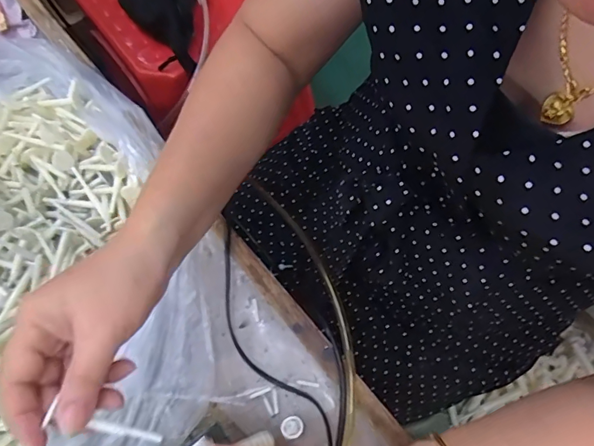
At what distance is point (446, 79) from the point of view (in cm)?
21.6

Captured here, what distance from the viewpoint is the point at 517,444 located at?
28.5cm

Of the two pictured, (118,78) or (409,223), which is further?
(118,78)

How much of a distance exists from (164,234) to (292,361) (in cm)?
19.2

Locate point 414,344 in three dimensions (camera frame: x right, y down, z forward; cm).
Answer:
(12.9, 13.3, 46.6)

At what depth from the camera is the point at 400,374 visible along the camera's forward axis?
1.556 feet

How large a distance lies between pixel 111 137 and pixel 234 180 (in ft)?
0.59

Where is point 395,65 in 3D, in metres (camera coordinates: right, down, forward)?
(0.053, -0.084, 0.231)

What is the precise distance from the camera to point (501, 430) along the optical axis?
11.67 inches

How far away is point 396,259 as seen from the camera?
0.36 metres

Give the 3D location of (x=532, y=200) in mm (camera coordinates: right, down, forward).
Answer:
(114, -11, 206)

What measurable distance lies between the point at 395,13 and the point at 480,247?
186mm

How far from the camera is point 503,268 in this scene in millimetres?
327

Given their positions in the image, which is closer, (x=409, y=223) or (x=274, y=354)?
(x=409, y=223)

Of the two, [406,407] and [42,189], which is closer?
[42,189]

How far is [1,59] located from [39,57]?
1.46 inches

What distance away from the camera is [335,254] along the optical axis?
45.9 cm

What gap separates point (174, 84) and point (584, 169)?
25.43 inches

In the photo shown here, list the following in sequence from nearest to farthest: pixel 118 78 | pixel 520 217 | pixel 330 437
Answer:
1. pixel 520 217
2. pixel 330 437
3. pixel 118 78

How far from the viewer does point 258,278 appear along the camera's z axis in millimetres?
406

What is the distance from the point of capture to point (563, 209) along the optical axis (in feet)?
0.66

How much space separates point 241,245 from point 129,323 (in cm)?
16.4

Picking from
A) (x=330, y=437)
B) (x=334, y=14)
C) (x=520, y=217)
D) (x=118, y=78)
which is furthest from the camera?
(x=118, y=78)
